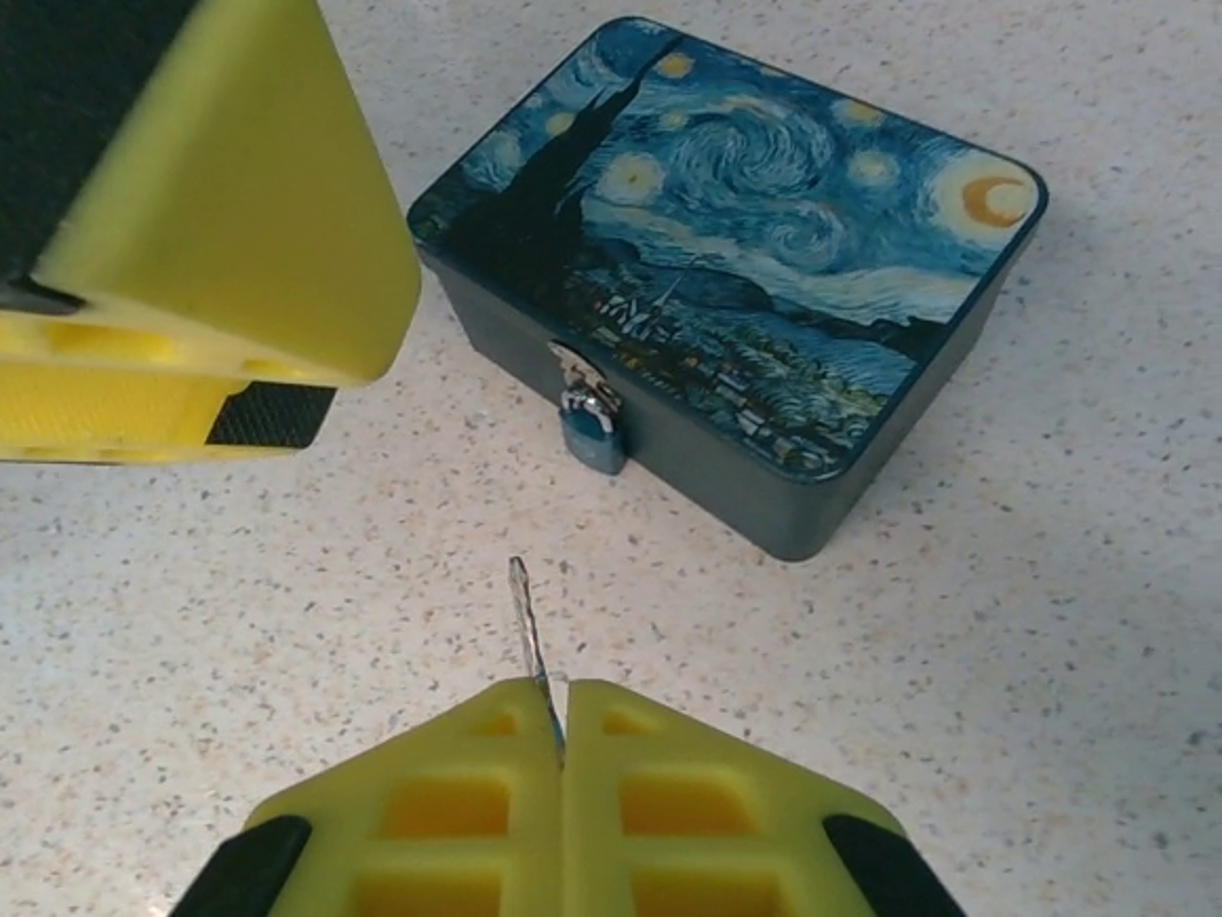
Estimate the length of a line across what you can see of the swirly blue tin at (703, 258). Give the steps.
Actual size ≈ 15.3 cm
Endpoints: (600, 469), (794, 76)
Size in pixels = √((794 - 600)² + (469 - 76)²) = 438 px
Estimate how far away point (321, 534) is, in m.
0.321
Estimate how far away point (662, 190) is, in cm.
27.2
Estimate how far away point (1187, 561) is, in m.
0.258
